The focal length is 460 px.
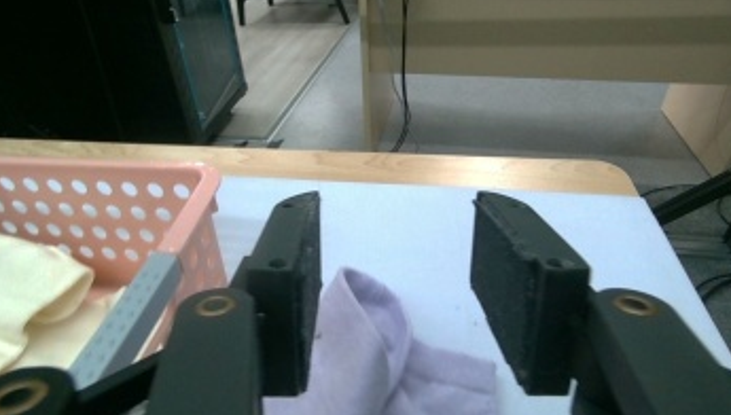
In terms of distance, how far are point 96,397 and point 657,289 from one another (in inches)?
11.20

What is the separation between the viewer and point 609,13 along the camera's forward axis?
1275mm

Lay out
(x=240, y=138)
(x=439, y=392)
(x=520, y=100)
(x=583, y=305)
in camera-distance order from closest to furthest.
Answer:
(x=583, y=305), (x=439, y=392), (x=240, y=138), (x=520, y=100)

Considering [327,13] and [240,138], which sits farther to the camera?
[327,13]

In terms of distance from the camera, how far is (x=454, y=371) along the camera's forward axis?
215mm

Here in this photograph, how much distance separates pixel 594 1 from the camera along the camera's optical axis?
4.136 feet

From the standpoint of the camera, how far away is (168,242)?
0.186m

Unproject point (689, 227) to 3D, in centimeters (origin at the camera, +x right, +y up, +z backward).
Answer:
(91.3, -5.7, -129.7)

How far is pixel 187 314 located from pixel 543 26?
1.457 m

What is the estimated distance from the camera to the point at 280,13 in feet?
11.427

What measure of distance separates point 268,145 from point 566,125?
1193 millimetres

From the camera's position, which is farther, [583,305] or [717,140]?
[717,140]

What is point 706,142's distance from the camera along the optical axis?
158.1 cm

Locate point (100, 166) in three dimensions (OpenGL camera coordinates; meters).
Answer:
(-0.138, 0.022, -0.238)

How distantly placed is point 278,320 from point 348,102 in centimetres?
210.4

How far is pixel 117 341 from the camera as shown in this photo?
14.7 centimetres

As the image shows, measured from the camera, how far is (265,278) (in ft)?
0.239

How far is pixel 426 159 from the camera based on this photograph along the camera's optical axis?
424 millimetres

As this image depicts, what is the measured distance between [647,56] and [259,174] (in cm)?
134.9

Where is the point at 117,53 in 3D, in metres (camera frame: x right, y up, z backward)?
(-0.716, 0.444, -1.315)

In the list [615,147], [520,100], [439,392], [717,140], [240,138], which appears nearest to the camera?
[439,392]

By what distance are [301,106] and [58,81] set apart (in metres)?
1.005

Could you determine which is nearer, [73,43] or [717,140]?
[73,43]
